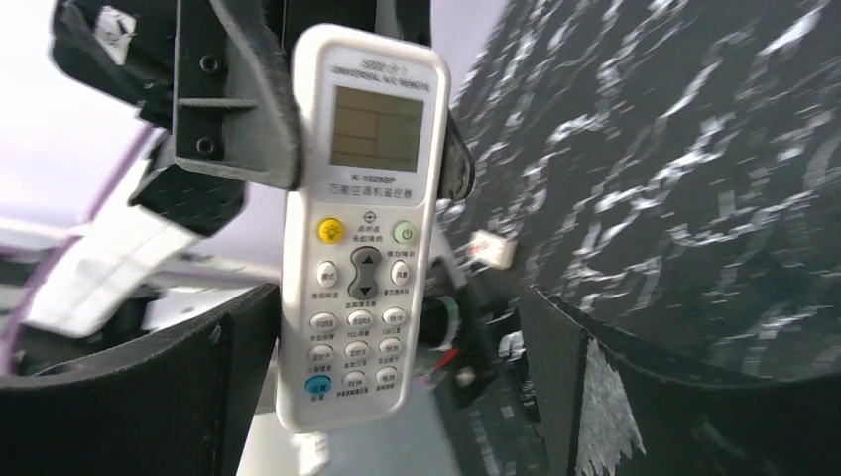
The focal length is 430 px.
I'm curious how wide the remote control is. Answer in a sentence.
I'd put it at 4.5 centimeters.

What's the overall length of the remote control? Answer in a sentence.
I make the remote control about 12.0 centimeters.

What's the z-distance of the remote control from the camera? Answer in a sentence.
The depth is 12.3 centimeters.

